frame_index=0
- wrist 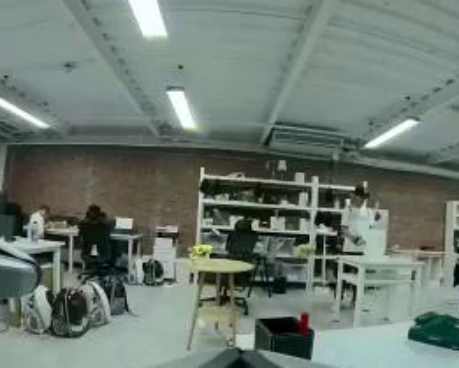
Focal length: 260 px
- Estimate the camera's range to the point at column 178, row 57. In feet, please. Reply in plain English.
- It's 9.4 ft away.
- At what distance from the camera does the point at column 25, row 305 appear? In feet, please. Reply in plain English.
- Depth: 6.0 ft.
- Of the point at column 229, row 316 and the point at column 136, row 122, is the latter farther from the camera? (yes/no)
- Yes.
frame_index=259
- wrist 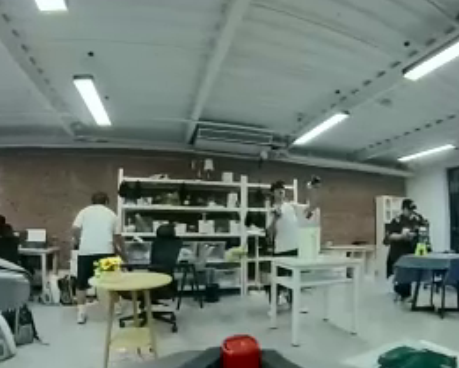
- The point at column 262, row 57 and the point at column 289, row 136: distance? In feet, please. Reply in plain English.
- Somewhere around 7.2 ft.
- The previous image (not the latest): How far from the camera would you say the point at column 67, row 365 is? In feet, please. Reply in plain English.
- It's 4.7 ft away.
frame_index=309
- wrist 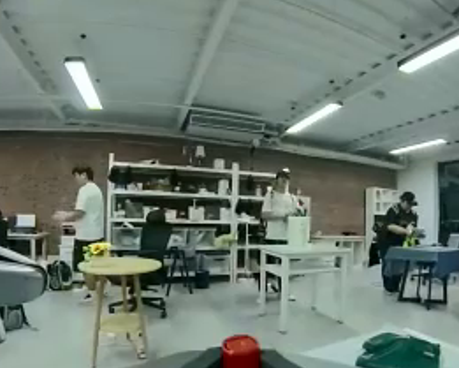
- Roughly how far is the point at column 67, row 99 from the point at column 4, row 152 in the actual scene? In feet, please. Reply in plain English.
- That's roughly 5.2 ft.
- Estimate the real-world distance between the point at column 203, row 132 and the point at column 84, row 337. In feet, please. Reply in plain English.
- It's about 11.8 ft.
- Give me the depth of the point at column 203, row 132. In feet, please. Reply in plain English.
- 15.2 ft from the camera.
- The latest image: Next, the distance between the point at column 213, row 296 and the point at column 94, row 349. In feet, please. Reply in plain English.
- About 6.5 ft apart.
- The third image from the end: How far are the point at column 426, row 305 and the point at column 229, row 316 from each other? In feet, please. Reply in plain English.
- 10.2 ft
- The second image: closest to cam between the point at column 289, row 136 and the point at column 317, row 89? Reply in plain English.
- The point at column 317, row 89 is in front.
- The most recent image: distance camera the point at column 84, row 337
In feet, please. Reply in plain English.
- It's about 6.2 ft away.
